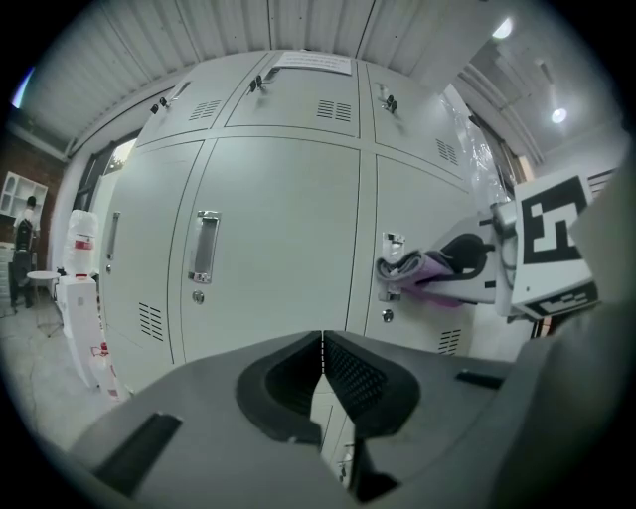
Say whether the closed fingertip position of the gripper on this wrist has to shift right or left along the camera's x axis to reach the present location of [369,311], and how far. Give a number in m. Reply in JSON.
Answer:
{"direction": "right", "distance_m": 0.067}

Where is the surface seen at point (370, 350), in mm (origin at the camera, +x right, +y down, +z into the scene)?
(28, 52, 71)

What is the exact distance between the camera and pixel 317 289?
0.672 feet

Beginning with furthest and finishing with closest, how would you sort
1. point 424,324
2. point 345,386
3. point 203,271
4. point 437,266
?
point 424,324
point 203,271
point 437,266
point 345,386

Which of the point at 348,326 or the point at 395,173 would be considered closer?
the point at 348,326

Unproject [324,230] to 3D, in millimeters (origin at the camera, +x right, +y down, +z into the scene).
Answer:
(7, -36, 212)

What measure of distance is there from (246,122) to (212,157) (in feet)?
0.312

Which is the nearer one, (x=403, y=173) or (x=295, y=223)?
(x=295, y=223)

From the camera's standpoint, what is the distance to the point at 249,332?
0.190 m

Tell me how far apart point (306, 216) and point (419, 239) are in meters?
0.195

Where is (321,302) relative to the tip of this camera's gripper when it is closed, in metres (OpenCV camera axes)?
(-0.005, 0.013, 0.094)

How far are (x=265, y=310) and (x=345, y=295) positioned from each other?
11.4 cm

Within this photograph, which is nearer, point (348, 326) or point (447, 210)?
point (348, 326)

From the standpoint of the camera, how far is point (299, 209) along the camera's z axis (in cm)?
21.0

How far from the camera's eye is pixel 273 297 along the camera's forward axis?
0.648ft

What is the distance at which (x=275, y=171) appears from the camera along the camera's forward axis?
0.688 feet

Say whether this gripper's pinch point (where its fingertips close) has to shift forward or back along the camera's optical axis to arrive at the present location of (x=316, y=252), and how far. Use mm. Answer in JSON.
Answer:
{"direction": "forward", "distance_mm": 98}

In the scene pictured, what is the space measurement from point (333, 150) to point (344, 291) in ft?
0.759

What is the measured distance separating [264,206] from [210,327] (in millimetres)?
200

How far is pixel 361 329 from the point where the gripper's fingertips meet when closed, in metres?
0.127

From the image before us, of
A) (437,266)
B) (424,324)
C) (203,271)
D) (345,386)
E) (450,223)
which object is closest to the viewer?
(345,386)

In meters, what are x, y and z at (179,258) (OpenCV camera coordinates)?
(-0.219, 0.006, 0.183)

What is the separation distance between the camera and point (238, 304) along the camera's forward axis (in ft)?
0.626

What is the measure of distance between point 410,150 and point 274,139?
0.269 metres

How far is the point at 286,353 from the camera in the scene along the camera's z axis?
0.232 ft

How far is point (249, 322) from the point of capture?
0.191m

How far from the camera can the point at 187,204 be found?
0.623ft
